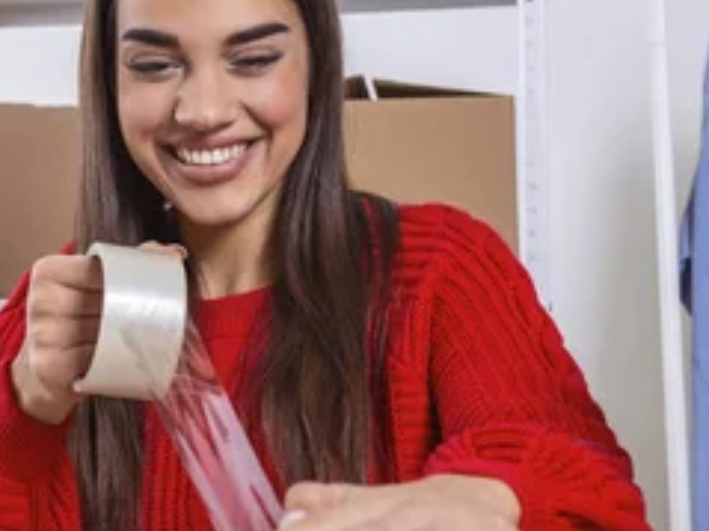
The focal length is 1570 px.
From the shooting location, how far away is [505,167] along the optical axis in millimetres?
1734

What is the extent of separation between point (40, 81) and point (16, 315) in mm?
1368

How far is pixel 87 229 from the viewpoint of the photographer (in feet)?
3.94

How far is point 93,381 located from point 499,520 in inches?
7.2

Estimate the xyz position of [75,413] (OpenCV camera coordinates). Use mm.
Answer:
(-189, 101, 1052)

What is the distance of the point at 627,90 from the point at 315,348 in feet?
4.75

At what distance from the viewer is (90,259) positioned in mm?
761

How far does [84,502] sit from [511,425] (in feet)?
1.08

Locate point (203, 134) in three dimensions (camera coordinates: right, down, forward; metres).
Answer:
(-0.11, -0.09, 1.10)

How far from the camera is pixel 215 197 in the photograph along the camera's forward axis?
1.12m

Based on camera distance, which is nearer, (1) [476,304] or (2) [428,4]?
(1) [476,304]

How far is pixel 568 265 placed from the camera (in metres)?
2.43

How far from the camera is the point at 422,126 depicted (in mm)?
1722

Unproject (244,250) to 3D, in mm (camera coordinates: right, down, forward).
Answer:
(-84, -11, 1191)

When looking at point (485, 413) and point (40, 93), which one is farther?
point (40, 93)

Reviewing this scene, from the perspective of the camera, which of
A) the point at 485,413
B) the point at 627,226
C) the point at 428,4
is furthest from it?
the point at 627,226

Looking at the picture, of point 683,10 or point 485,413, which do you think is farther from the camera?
point 683,10

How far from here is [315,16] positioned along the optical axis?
3.82 ft

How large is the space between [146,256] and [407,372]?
0.48 m

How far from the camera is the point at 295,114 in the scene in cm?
113

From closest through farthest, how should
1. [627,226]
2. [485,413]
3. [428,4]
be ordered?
1. [485,413]
2. [428,4]
3. [627,226]

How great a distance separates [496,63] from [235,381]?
1.44 m

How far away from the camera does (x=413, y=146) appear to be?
67.8 inches
